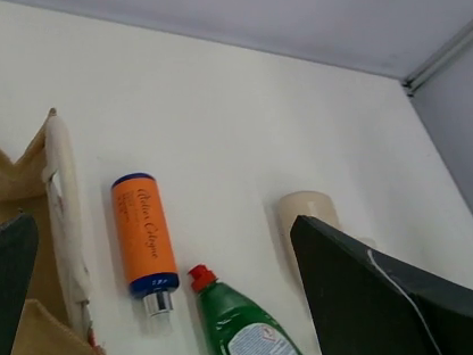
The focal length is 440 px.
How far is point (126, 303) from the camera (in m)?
0.487
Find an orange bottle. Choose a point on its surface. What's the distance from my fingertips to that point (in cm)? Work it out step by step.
Where the fingertips would meet: at (166, 224), depth ≈ 14.9 cm
Orange bottle: at (143, 234), depth ≈ 47.7 cm
Forward = object depth - fingertip depth = 47.7 - 14.9 = 32.8 cm
Right of the fingertips ≈ -2.9 cm
Down from the fingertips ≈ 5.4 cm
Total distance = √(forward² + right² + down²) = √(32.8² + (-2.9)² + 5.4²) = 33.4 cm
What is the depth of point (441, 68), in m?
0.963
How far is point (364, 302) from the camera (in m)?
0.096
